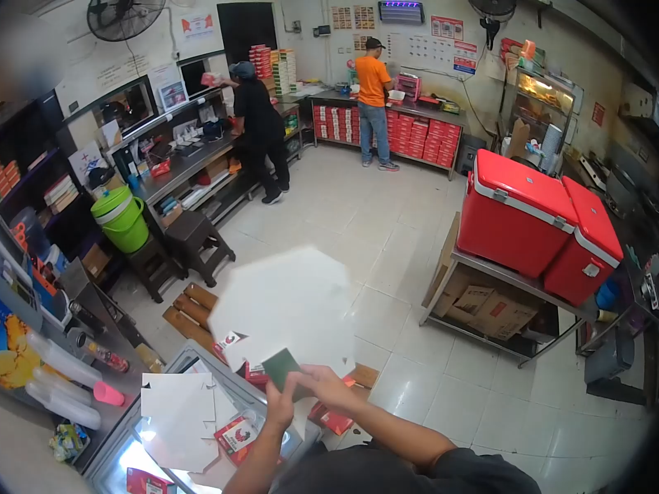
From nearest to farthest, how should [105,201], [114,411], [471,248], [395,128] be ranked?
[114,411] → [471,248] → [105,201] → [395,128]

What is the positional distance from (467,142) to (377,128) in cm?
117.5

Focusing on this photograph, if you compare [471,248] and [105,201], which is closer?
[471,248]

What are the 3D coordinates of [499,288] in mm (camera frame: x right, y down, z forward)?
(888, 216, 1087)

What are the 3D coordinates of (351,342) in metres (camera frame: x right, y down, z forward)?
(0.056, 0.228, 0.573)

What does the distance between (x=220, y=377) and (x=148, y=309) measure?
1607 millimetres

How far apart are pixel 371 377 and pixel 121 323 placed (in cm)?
165.9

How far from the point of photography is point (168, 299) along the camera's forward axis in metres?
1.813

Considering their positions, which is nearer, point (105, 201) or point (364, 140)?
point (105, 201)

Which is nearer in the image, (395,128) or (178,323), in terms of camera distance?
(178,323)

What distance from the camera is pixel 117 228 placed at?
1.338 m

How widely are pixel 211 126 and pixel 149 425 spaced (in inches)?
101.32

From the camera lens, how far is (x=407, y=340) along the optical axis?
5.111ft

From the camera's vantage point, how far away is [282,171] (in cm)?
254.0

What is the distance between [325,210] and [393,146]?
1269 mm

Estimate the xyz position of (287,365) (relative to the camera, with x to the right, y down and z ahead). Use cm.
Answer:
(-7.6, 22.5, 43.6)

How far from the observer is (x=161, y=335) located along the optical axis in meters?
1.596

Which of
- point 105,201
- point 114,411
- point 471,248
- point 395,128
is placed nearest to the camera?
point 114,411

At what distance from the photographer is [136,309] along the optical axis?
5.588ft

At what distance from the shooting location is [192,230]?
5.299 ft

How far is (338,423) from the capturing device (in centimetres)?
82.7

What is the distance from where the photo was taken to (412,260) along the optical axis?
6.654 feet

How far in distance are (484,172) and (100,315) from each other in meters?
1.742
